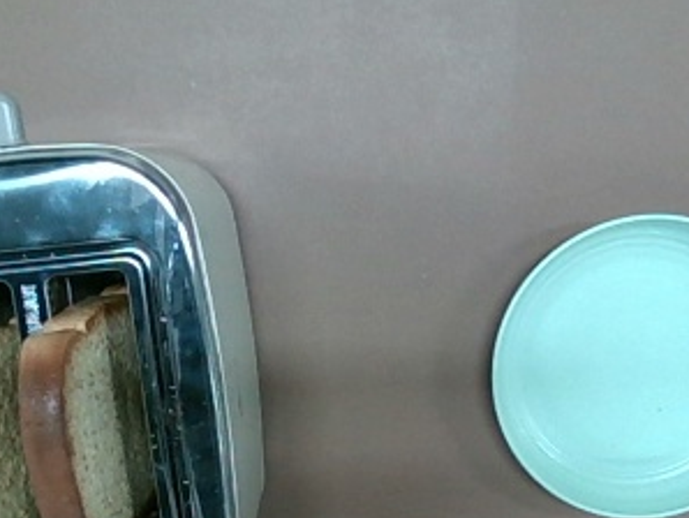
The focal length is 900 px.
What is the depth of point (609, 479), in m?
0.595
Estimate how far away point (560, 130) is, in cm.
56.3
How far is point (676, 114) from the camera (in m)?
0.562
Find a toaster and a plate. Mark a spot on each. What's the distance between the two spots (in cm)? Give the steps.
Toaster: at (5, 232), depth ≈ 39.0 cm
Plate: at (646, 368), depth ≈ 58.5 cm
Gap across the image ≈ 35.4 cm
Depth gap = 58.5 − 39.0 = 19.5 cm
Total distance = √(gap across the image² + depth gap²) = √(35.4² + 19.5²) = 40.4 cm
